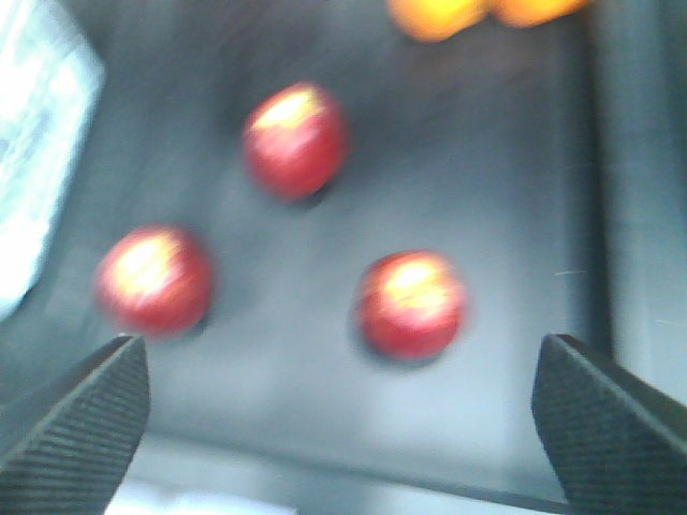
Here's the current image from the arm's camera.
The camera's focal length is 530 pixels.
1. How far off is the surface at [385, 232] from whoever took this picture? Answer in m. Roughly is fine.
0.43 meters
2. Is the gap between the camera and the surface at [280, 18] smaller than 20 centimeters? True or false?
false
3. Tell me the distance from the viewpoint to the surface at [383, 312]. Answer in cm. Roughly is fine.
33 centimeters
